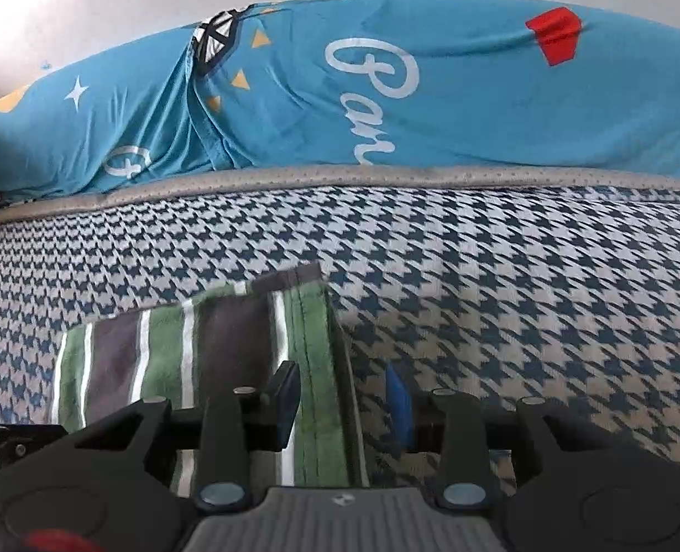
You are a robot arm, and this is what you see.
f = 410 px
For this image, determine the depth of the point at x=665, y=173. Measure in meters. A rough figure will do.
Looks like 0.31 m.
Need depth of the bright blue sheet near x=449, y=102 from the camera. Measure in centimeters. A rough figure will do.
34 cm, roughly.
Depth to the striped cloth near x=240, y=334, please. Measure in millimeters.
Approximately 198 mm.
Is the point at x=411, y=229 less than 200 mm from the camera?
nope
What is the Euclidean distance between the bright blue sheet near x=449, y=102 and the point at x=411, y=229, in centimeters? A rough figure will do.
Estimated: 13 cm.
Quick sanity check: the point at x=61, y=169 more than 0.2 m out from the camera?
yep
